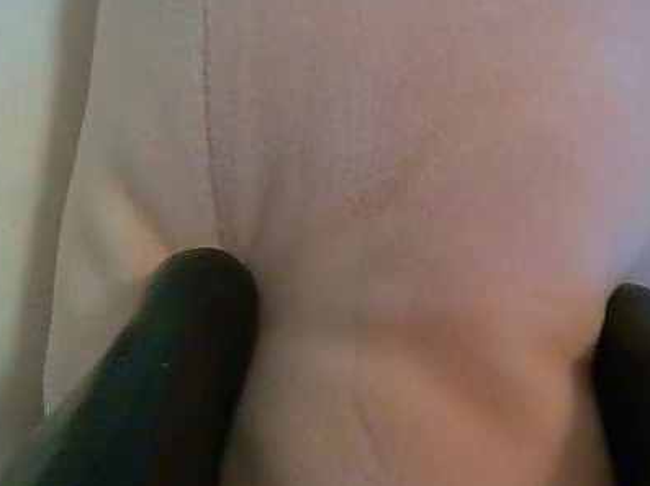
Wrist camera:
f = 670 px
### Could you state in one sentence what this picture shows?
The picture shows a close view of pinkish-beige fabric with a seam, with two dark gripper fingers at the lower left and right.

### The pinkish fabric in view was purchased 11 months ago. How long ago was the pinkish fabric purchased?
The pinkish fabric was purchased 11 months ago.

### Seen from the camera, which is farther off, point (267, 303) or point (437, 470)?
point (267, 303)

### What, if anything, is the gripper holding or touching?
The gripper appears to be touching the pinkish-beige fabric.

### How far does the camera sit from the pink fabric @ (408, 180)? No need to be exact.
0.08 meters

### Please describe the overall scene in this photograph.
The photograph is a close view of a smooth, pinkish-beige fabric with a seam running down its left side and soft creases across its surface. Two dark, rounded gripper fingers enter from the lower left and the right edge. A pale surface is visible along the left side.

